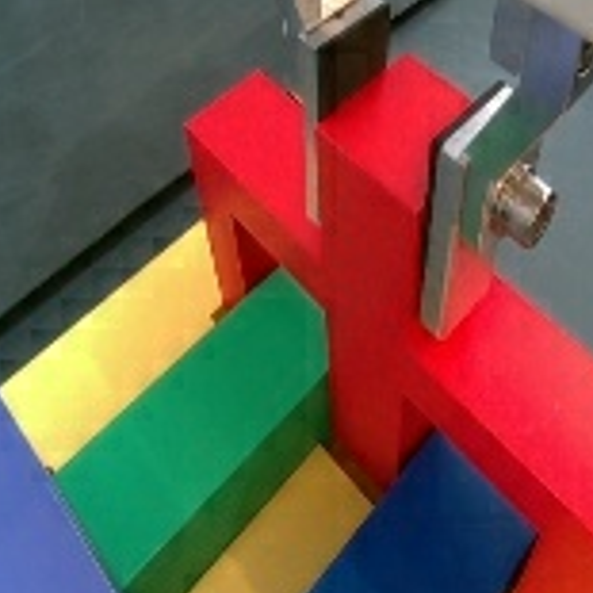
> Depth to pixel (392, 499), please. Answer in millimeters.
Pixel (392, 499) lies at roughly 167 millimeters from the camera.
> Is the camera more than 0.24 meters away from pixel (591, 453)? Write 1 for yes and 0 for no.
0
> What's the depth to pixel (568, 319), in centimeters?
Pixel (568, 319) is at a depth of 29 centimeters.
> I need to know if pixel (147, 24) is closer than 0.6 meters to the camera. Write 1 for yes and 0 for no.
1
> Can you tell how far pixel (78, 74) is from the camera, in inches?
Relative to the camera, pixel (78, 74) sits at a depth of 13 inches.
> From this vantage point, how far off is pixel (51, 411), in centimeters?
From the viewpoint of this photo, pixel (51, 411) is 22 centimeters away.
